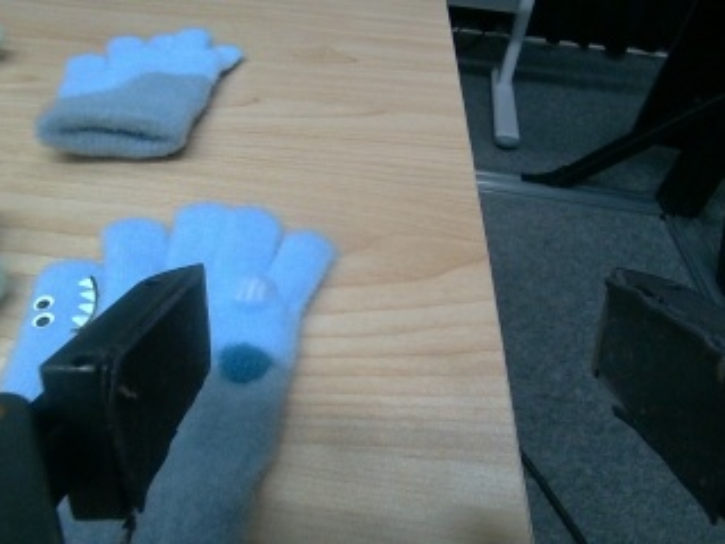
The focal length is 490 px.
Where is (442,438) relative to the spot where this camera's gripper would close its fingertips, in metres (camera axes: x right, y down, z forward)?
(0.015, 0.037, 0.017)

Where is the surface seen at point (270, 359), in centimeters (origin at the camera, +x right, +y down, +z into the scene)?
(-2.4, 2.3, 12.9)

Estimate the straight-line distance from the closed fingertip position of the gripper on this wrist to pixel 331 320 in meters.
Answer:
0.05

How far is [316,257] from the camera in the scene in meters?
0.16

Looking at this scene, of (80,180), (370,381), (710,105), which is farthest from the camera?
(710,105)

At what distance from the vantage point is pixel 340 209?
0.19 metres

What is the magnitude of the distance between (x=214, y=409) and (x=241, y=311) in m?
0.03

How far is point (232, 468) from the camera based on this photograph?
10.6 cm

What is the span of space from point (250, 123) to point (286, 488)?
174mm

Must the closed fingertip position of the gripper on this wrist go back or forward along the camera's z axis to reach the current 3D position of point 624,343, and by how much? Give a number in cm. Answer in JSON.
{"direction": "back", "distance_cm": 2.6}

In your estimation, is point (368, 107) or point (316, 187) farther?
point (368, 107)

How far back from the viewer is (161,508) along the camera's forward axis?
99mm

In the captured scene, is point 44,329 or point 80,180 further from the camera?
point 80,180

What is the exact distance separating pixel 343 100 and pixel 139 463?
0.23m

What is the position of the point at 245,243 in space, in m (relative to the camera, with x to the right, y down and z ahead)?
(-0.039, -0.009, 0.164)

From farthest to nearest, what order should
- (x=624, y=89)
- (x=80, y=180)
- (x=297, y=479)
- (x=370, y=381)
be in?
(x=624, y=89) > (x=80, y=180) > (x=370, y=381) > (x=297, y=479)

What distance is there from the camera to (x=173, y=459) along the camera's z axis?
10.5 centimetres

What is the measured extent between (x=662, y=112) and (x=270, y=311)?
4.637ft

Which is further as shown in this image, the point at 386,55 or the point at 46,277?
the point at 386,55

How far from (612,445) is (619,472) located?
0.04 meters

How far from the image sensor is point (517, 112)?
1597mm

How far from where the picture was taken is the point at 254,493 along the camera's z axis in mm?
116

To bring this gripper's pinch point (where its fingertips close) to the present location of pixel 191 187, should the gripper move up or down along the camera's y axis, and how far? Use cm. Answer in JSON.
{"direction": "up", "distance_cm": 4.1}

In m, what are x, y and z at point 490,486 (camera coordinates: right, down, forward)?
(0.032, 0.053, 0.122)

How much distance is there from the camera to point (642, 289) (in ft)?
0.28

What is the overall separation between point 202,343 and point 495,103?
5.388 ft

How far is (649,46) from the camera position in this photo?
2.01 m
